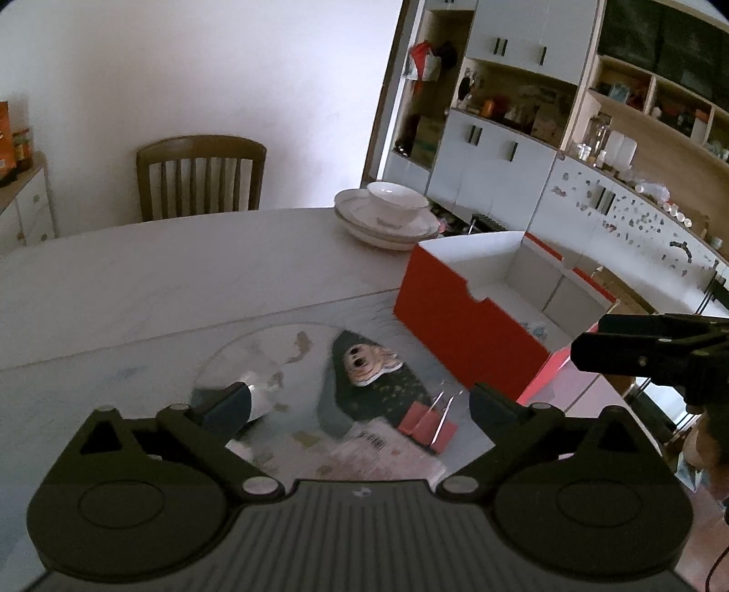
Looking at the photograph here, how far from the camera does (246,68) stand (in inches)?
35.82

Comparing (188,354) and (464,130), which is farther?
(464,130)

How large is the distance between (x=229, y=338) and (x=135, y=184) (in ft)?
3.240

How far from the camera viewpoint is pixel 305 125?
3.827 ft

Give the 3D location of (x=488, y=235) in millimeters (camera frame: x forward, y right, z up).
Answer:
(491, 196, 106)

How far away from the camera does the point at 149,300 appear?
382 mm

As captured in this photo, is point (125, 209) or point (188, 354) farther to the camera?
point (125, 209)

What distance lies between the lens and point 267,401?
0.312 m

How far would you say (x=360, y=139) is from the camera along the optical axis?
1.327m

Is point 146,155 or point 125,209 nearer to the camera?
point 146,155

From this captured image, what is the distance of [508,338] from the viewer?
0.321m

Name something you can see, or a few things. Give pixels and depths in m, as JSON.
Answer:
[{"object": "dark speckled fan", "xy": [373, 390], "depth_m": 0.354}, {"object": "red binder clip", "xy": [425, 425], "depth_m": 0.310}]

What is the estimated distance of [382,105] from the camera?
285.0cm

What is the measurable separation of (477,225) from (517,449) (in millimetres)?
2335

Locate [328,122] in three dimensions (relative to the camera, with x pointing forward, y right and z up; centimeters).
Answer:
(120.7, -12.5, 71.8)

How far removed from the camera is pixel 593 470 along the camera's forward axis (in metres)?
0.054

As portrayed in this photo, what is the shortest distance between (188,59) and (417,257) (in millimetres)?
1036

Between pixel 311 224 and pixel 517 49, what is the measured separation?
2.209 metres
